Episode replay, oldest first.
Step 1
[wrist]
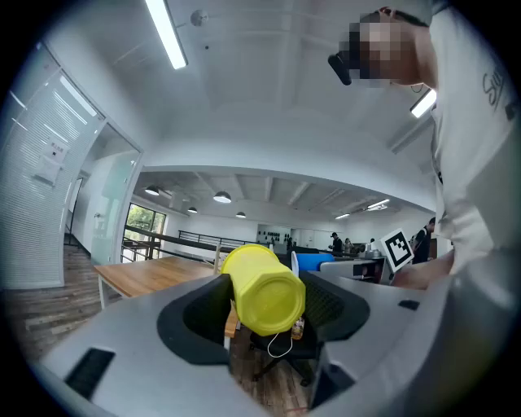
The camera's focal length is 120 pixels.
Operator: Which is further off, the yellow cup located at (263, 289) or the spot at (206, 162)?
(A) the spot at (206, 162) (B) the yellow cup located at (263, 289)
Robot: A
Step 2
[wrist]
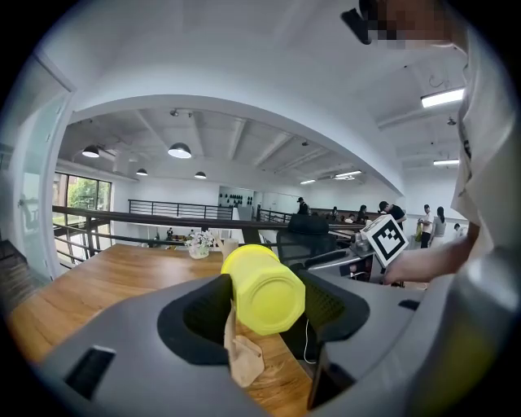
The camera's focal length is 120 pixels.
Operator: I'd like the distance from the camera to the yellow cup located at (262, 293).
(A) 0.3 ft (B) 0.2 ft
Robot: A
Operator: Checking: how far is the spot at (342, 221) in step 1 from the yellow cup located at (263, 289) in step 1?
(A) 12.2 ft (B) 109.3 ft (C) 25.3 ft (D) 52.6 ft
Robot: C
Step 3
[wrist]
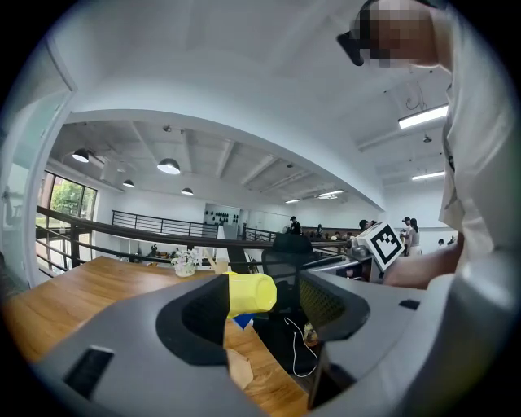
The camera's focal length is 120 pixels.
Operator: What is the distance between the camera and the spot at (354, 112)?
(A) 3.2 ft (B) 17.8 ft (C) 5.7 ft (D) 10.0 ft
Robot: C
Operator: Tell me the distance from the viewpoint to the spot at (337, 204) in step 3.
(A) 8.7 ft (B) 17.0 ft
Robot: B
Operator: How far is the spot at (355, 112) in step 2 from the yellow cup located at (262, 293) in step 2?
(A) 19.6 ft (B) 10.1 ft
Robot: B
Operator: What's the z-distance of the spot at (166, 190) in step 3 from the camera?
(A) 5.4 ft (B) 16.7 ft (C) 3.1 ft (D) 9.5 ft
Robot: B
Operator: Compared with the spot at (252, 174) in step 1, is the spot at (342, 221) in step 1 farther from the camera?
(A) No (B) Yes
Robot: B
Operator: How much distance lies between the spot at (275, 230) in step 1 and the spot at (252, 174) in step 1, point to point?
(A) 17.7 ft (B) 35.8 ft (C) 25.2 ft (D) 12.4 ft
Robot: A
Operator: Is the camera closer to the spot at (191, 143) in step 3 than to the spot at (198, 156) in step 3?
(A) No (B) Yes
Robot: B
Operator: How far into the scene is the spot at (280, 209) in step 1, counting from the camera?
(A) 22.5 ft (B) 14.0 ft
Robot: A
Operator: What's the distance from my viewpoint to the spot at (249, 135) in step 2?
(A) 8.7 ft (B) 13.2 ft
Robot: B
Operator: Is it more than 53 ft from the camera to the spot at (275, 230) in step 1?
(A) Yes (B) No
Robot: B
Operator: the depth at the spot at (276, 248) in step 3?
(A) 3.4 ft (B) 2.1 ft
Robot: A
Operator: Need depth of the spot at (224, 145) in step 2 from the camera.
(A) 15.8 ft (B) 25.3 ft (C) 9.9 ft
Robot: A
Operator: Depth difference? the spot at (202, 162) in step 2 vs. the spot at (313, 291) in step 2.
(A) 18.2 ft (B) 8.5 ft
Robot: A
